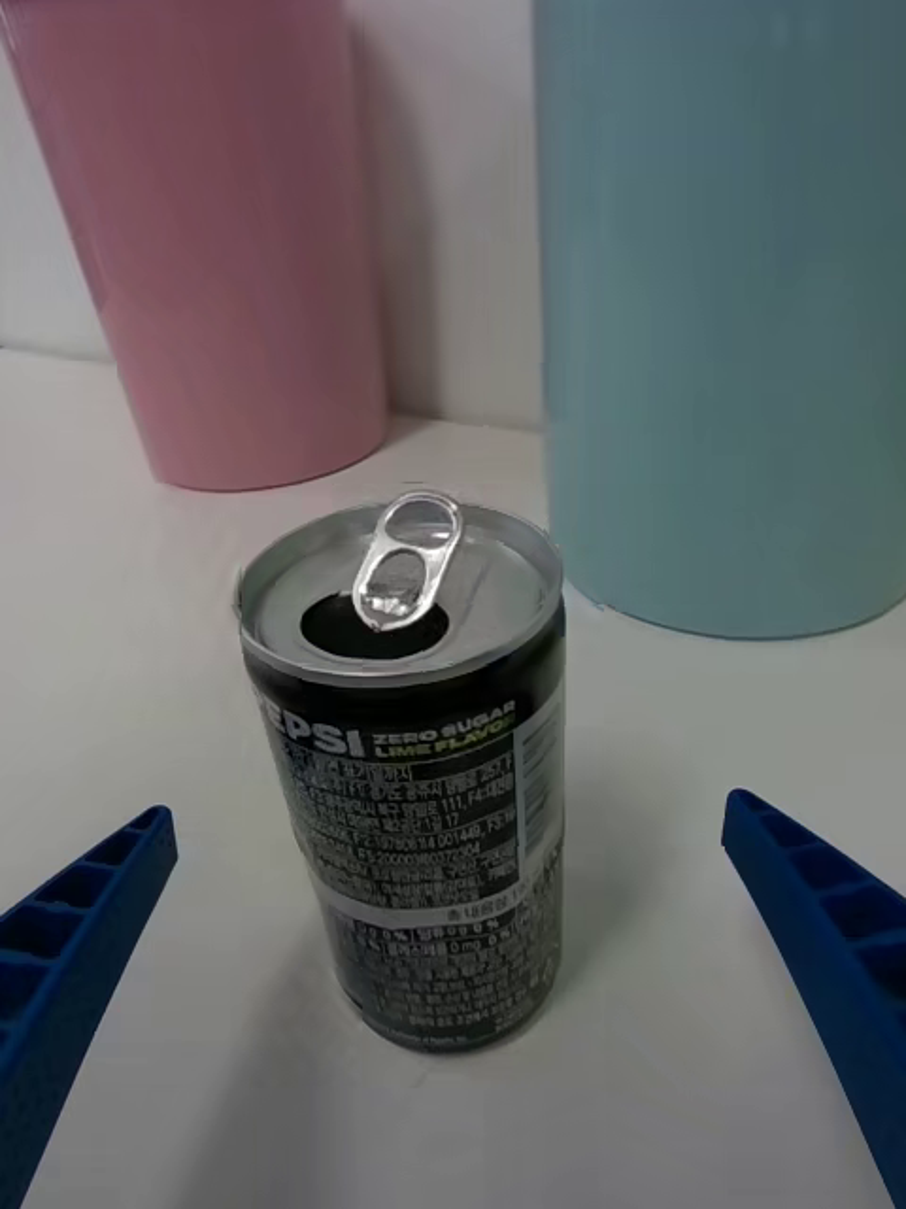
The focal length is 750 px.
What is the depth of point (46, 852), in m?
0.209
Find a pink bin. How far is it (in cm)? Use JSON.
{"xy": [218, 227], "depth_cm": 33.7}
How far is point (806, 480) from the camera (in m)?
0.227
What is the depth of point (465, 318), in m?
0.432
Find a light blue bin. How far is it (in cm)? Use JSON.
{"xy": [729, 303], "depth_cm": 20.4}
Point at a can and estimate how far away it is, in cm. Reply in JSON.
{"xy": [404, 794], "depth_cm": 11.0}
